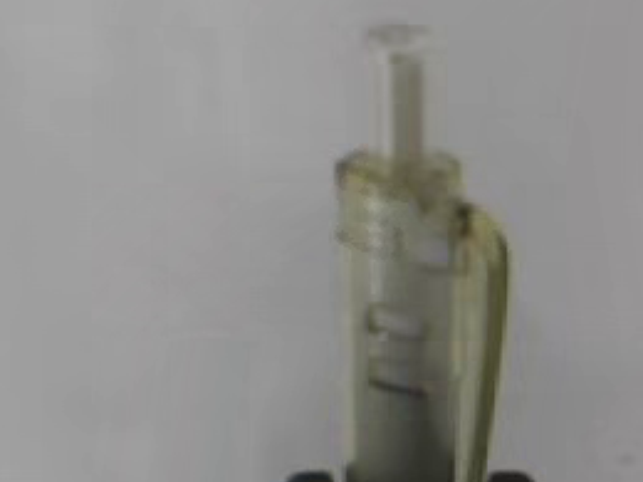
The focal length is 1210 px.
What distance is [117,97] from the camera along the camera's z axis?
19.7 centimetres

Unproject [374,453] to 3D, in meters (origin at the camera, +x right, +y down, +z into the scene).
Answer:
(0.005, 0.019, 0.109)

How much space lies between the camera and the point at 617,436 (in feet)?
0.650

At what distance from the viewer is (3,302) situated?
20.7 centimetres

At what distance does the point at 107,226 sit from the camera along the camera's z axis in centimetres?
20.2

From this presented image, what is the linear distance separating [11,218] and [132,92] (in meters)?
0.029

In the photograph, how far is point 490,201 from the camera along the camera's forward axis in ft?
0.633

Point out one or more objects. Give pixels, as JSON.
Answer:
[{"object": "cream-and-clear pen", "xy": [409, 329]}]

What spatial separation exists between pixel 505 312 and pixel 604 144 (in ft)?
0.102

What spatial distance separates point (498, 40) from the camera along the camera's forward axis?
0.188 meters

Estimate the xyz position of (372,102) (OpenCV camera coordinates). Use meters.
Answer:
(0.008, -0.022, 0.192)

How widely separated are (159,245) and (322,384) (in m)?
0.035

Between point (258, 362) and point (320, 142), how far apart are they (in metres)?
0.038

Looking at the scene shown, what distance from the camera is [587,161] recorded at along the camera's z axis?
19.0 centimetres

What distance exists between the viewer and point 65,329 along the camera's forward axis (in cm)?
20.6
